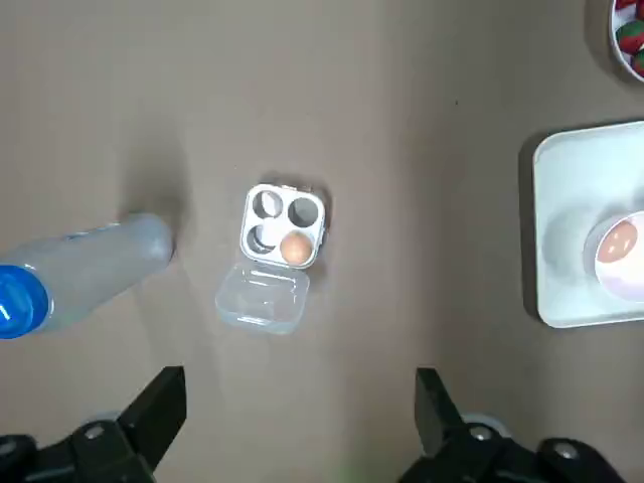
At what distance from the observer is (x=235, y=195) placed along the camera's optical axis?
0.541 metres

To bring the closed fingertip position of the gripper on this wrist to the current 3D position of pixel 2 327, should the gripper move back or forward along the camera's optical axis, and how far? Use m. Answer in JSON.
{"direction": "forward", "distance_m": 0.167}

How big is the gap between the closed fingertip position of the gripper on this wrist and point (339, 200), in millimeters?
396

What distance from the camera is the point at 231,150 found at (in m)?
0.527

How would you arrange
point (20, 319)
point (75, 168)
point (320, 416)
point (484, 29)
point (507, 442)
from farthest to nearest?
point (320, 416)
point (75, 168)
point (484, 29)
point (20, 319)
point (507, 442)

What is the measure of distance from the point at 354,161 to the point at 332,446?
17.36 inches

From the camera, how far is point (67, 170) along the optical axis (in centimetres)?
54.5

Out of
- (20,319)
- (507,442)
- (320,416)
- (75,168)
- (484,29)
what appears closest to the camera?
(507,442)

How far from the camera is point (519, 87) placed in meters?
0.491

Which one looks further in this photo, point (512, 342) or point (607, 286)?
point (512, 342)

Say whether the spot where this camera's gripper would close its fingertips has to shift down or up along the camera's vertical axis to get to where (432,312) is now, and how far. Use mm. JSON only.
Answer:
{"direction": "down", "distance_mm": 43}

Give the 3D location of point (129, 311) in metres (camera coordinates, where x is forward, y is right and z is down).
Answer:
(0.587, -0.294, 0.097)

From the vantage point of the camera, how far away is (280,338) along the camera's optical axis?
58.2cm

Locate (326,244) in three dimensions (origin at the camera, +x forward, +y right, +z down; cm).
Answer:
(54.8, 0.4, -0.4)

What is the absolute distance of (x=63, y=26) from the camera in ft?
1.658

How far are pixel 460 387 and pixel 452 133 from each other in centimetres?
36.9

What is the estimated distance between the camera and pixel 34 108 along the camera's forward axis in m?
0.529

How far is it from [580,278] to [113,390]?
719mm

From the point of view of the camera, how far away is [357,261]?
1.806 feet

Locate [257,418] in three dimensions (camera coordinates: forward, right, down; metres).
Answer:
(0.613, -0.105, 0.270)

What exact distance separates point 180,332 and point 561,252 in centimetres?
55.9

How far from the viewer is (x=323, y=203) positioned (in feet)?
1.662

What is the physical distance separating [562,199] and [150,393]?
55.4cm

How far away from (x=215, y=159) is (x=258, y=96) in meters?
0.102

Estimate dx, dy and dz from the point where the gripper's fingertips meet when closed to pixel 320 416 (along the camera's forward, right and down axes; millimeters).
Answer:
(449, 3, 212)

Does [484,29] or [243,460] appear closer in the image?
[484,29]

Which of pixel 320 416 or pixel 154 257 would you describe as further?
pixel 320 416
